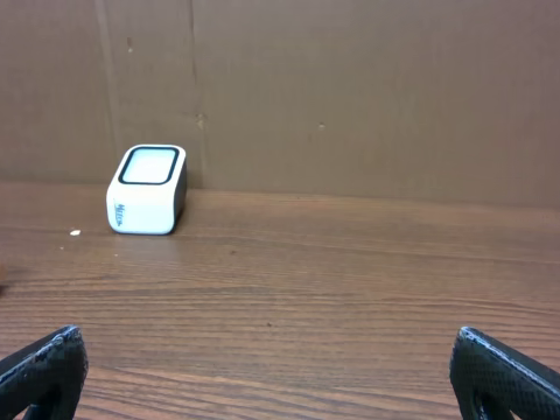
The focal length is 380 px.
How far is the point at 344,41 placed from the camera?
54.3cm

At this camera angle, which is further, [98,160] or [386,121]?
[98,160]

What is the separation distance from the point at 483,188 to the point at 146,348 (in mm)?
562

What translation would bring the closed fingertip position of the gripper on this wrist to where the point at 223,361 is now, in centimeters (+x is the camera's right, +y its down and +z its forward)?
(-4.4, 9.3, 22.3)

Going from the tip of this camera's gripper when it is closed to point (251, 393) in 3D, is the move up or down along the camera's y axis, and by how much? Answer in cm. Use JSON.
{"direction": "down", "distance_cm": 10.7}

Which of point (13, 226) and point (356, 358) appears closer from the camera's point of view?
point (356, 358)

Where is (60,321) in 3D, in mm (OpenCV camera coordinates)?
(-209, 106, 350)

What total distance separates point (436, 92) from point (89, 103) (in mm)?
547

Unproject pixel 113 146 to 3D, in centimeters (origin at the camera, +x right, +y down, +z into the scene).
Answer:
(-28.5, -10.9, 63.7)

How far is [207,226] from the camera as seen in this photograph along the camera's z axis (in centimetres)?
52.8

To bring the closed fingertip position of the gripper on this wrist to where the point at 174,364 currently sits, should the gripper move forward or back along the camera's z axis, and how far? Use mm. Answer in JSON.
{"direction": "forward", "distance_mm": 217}

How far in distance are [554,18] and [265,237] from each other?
485mm

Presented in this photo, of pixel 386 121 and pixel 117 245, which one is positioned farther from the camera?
pixel 386 121

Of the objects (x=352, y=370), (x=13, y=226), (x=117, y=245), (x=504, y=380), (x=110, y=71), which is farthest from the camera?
(x=110, y=71)

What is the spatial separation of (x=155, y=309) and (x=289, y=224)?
0.233 m

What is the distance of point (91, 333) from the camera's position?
1.113 feet

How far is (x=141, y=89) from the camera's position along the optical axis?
1.940ft

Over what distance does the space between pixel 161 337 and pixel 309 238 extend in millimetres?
236

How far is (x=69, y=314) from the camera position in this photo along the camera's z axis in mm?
360

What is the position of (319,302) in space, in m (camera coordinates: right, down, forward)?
(0.040, 0.095, 0.389)

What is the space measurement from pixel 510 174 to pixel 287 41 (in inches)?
16.08

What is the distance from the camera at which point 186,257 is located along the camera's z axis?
1.504ft

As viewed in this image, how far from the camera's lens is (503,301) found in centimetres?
40.0

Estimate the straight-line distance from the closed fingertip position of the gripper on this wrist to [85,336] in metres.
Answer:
0.306

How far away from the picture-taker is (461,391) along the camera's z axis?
3.62 inches

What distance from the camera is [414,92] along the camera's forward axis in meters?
0.568

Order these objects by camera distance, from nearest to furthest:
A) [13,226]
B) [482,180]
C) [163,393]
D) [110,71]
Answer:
[163,393], [13,226], [110,71], [482,180]
